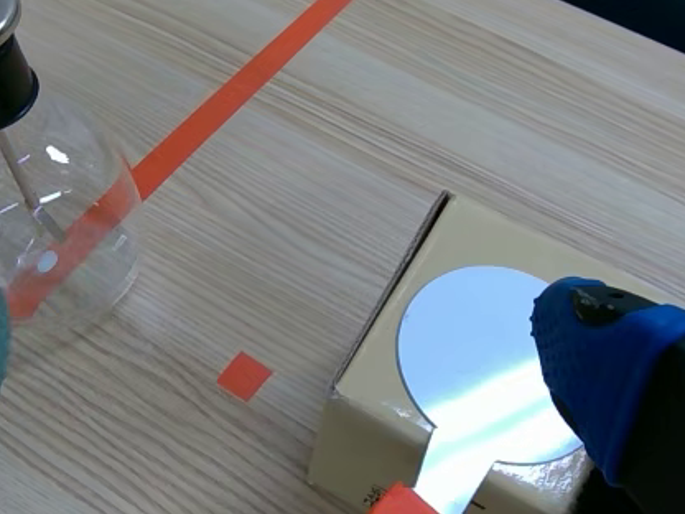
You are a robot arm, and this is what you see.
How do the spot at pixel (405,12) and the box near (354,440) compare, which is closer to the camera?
the box near (354,440)
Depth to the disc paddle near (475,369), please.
around 20.3 cm
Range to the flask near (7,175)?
around 23.5 cm
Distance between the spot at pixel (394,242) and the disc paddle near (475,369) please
around 15.8 cm
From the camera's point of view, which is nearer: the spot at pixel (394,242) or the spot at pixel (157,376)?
the spot at pixel (157,376)
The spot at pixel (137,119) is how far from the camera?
around 38.5 cm
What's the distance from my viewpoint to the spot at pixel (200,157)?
around 37.5 cm
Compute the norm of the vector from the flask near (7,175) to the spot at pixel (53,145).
around 2.0 cm
